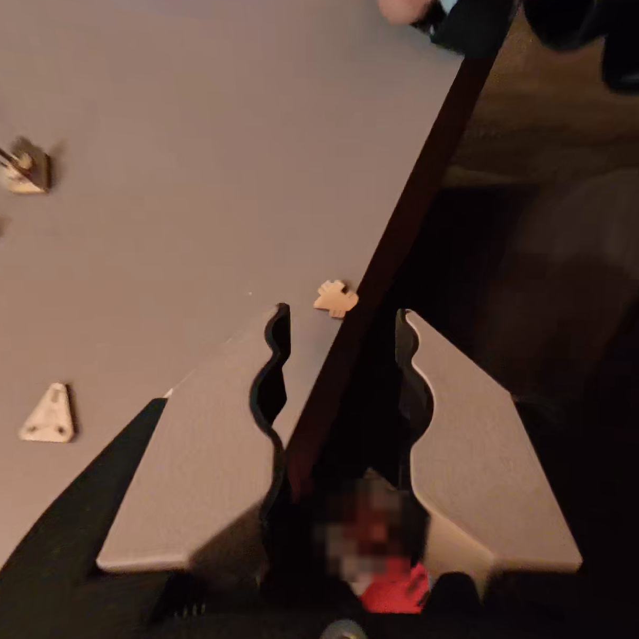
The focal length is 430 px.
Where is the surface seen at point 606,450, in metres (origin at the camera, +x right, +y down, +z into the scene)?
(0.095, 0.043, 0.129)

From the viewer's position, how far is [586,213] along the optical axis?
219mm

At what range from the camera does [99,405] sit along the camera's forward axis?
194mm

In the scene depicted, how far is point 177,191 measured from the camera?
0.224 meters

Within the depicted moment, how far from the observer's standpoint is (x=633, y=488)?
0.379 feet

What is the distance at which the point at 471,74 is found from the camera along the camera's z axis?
0.196 m

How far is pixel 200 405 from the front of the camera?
93 millimetres

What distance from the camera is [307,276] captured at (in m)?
0.176

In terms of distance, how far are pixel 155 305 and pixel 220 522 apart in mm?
152

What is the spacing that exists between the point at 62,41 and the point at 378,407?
0.331 meters

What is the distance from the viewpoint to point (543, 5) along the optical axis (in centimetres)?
18.6

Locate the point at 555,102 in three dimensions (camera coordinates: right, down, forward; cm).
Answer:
(57.1, -51.2, 103.2)

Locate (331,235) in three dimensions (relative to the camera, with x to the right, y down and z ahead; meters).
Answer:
(0.006, -0.033, 0.179)

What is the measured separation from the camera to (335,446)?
0.541 feet
